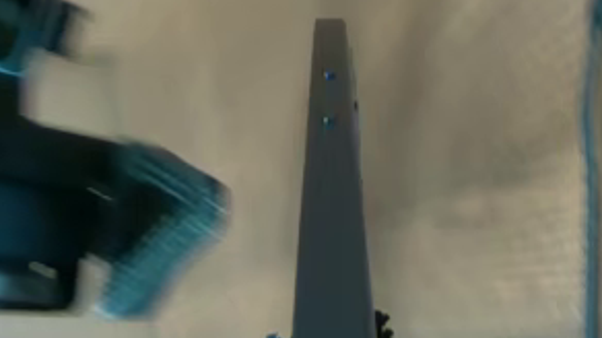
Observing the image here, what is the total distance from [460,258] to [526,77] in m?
0.111

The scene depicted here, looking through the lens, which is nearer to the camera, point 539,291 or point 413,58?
point 539,291

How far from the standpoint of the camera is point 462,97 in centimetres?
35.0

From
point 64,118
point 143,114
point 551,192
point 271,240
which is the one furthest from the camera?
point 64,118

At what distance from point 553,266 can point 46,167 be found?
0.223 meters

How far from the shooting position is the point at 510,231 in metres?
0.331

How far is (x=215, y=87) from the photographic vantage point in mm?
671

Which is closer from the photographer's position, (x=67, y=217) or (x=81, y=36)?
(x=67, y=217)

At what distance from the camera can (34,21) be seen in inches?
9.96

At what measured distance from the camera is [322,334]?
0.249 ft

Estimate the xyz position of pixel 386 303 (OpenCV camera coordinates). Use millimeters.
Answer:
(57, 88, 438)

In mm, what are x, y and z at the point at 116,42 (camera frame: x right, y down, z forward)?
(-266, -186, 988)

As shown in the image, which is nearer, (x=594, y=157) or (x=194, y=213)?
(x=194, y=213)

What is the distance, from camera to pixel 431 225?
38.6 centimetres

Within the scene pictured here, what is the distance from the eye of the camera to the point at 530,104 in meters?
0.308

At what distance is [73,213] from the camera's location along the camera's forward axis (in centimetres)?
25.9

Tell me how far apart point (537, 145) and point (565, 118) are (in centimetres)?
2.2

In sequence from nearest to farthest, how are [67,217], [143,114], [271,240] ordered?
1. [67,217]
2. [271,240]
3. [143,114]

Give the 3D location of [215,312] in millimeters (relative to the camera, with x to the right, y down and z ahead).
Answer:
(-91, 154, 743)

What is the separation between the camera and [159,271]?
23.4 centimetres

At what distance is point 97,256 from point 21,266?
3.0 cm

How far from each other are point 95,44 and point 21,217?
0.780 meters

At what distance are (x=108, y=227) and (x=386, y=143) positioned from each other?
205 mm
